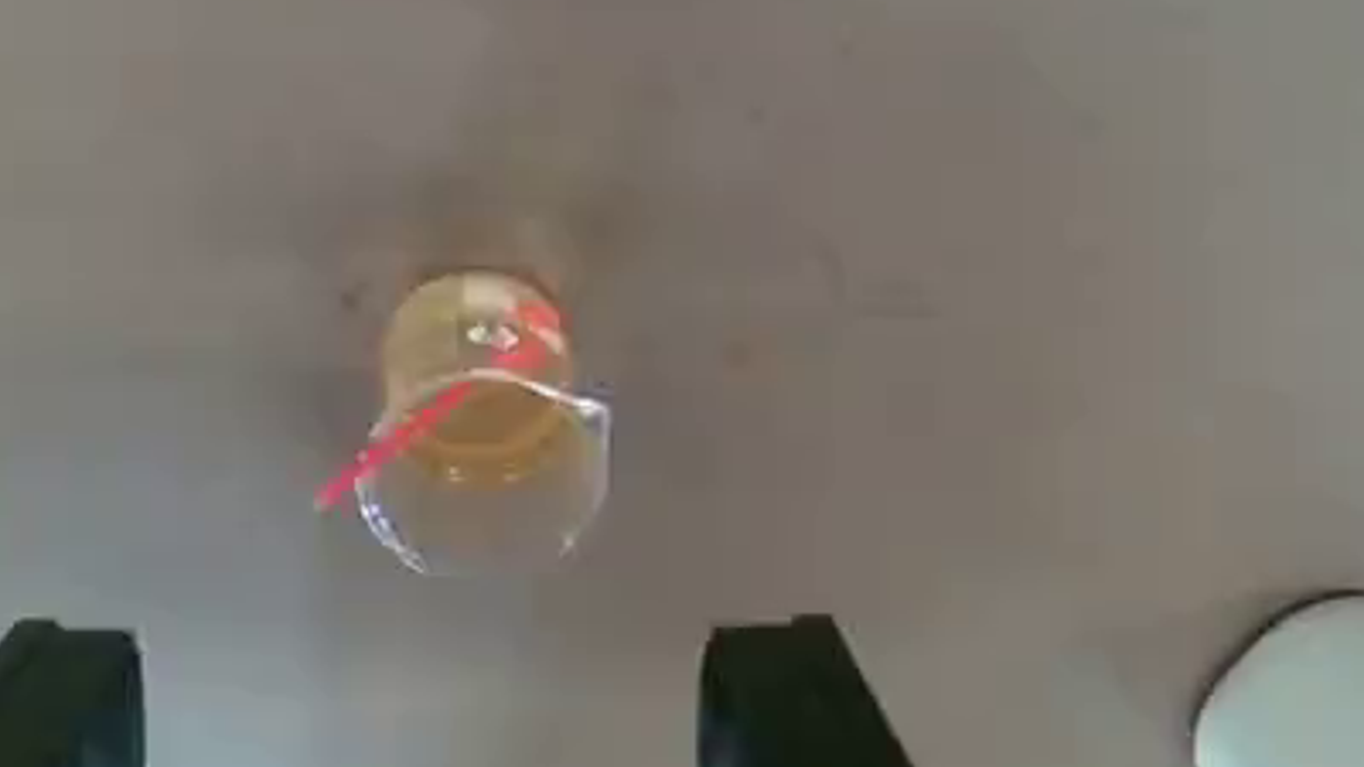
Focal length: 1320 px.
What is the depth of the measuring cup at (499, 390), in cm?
46.2
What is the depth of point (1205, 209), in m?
0.49
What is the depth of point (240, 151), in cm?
47.4
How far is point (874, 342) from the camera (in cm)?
51.0
